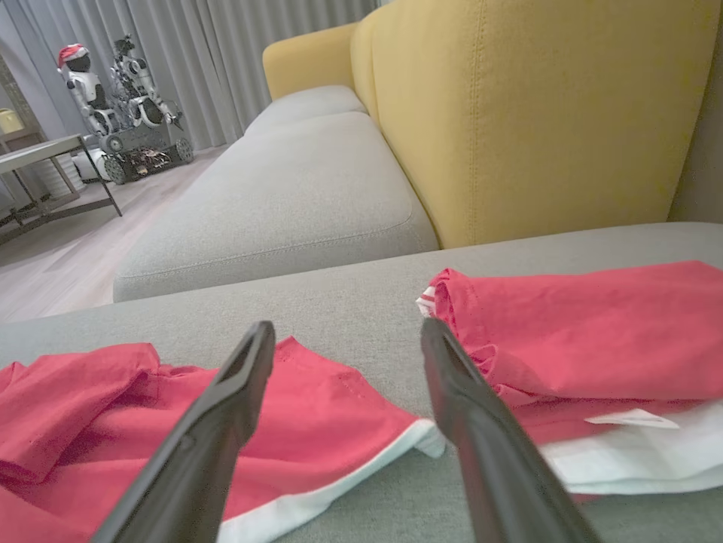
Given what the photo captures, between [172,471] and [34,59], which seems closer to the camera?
[172,471]

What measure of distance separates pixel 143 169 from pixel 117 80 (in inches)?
29.04

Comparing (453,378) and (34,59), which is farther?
(34,59)

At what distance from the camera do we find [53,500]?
0.18 metres

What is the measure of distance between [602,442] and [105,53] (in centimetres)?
420.9

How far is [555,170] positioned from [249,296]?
0.41 meters

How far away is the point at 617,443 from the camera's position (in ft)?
0.58

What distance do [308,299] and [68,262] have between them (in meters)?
1.84

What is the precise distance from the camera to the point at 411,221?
614mm

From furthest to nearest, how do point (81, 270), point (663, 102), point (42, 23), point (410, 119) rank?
point (42, 23) → point (81, 270) → point (410, 119) → point (663, 102)

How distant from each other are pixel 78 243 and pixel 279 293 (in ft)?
6.67

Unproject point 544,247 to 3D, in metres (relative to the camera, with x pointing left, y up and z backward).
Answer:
(-0.189, 0.024, -0.398)

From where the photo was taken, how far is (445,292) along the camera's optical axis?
253 millimetres

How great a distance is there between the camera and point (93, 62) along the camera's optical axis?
10.287ft

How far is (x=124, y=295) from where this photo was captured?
0.60m

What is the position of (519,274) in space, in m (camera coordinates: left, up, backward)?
(-0.142, -0.003, -0.342)

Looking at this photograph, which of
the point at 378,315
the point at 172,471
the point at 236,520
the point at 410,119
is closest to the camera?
the point at 172,471

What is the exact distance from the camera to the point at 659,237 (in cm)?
39.0

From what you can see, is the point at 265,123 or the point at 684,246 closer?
the point at 684,246

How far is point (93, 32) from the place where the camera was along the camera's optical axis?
304.3 cm

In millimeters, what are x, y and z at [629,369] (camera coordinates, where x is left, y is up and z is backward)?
(-137, -51, -191)

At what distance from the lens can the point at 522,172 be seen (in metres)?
0.49

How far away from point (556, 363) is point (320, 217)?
46.9cm
